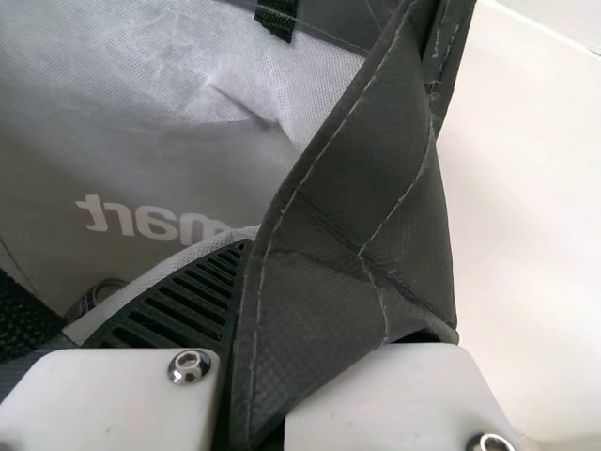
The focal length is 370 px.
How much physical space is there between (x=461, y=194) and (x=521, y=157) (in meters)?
0.050

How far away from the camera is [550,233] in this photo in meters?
0.287

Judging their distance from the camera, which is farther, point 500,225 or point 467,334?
point 467,334

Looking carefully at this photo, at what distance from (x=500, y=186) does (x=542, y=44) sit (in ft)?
0.331

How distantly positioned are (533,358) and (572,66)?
30.9 centimetres

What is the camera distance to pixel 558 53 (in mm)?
207

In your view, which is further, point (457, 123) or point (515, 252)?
point (515, 252)

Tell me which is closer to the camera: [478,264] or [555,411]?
[478,264]

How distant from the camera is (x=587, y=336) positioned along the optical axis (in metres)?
0.344

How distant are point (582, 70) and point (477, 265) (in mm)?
176

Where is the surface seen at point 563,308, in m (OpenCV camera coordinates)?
(0.239, 0.076, 0.332)

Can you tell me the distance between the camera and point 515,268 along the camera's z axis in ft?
1.052

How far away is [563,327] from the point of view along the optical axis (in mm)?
347

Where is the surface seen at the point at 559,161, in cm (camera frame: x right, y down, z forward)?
(17.5, -4.3, 24.8)

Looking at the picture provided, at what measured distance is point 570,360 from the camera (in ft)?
1.223

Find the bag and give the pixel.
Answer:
(348, 215)

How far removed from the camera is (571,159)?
0.803 feet

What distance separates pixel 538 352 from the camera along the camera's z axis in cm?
38.2
